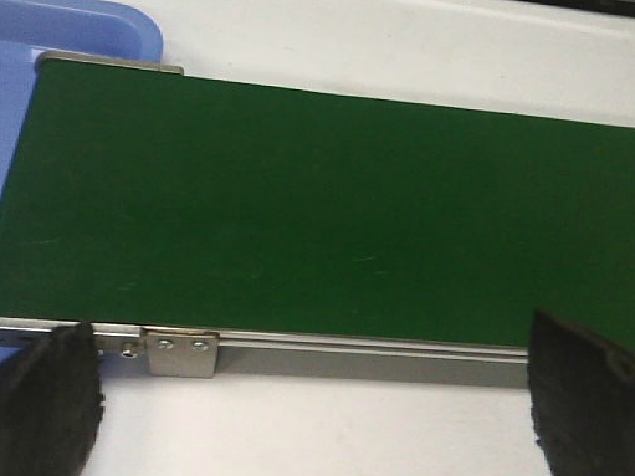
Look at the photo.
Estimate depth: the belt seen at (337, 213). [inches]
12.7in

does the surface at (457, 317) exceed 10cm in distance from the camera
yes

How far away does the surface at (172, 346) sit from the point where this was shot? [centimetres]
28.2cm

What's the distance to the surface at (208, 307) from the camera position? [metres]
0.283m

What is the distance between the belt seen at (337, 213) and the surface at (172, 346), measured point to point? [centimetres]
10.7cm

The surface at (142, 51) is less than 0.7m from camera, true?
yes

